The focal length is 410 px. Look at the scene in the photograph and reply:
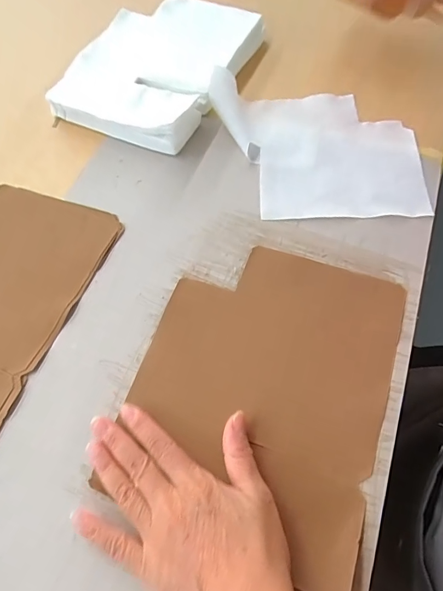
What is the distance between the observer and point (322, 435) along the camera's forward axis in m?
0.313

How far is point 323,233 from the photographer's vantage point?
1.294 ft

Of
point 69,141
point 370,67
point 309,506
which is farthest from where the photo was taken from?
point 370,67

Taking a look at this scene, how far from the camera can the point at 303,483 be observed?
29.9 centimetres

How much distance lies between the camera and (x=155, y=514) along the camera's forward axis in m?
0.272

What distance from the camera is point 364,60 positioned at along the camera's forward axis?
56.3 cm

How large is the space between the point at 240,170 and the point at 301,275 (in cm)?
14.0

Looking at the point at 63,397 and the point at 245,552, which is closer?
the point at 245,552

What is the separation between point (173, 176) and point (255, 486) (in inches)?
12.26

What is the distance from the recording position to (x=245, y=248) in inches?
15.51

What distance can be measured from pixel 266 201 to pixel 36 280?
0.238m

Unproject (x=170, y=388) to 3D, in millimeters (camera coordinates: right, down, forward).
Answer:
(-42, 76, 334)

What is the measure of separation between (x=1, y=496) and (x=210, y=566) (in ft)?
0.559

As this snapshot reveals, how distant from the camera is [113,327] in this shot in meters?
0.363

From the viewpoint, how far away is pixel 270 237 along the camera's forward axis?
39.6 centimetres

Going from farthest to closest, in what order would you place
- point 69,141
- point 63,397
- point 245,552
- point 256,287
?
point 69,141 > point 256,287 > point 63,397 > point 245,552

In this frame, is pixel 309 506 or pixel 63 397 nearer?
pixel 309 506

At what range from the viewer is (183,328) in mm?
363

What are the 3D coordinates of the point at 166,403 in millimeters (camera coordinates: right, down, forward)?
(-44, 87, 327)

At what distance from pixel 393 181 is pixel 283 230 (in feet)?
0.417

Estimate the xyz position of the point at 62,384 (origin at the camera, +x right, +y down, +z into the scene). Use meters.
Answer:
(-0.134, 0.074, 0.340)

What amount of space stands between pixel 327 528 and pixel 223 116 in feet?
1.313
